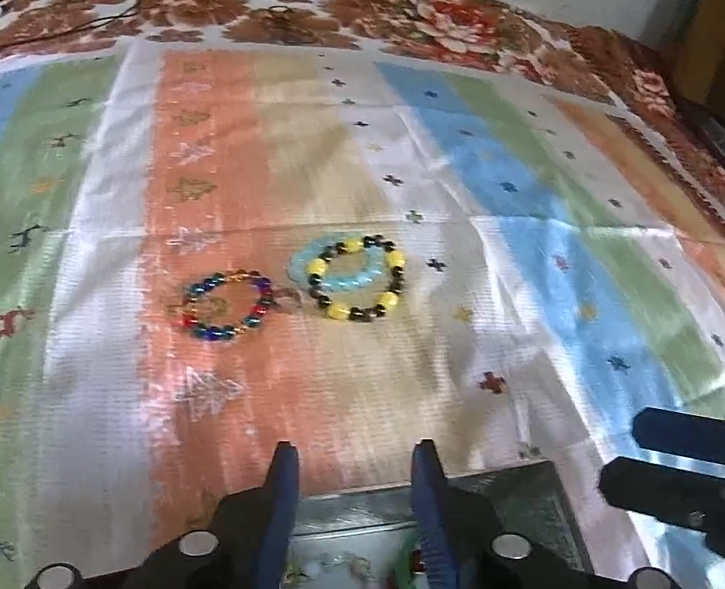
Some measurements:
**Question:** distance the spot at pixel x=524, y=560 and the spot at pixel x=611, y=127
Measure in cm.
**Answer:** approx. 96.8 centimetres

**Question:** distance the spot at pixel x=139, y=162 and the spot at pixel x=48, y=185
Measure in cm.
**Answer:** approx. 9.2 centimetres

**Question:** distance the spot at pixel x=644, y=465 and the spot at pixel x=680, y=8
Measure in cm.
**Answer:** approx. 155.8 centimetres

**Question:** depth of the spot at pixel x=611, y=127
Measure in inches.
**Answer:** approx. 32.4 inches

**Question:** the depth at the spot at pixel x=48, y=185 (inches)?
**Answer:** approx. 14.3 inches

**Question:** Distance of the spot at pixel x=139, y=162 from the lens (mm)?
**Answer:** approx. 412 millimetres

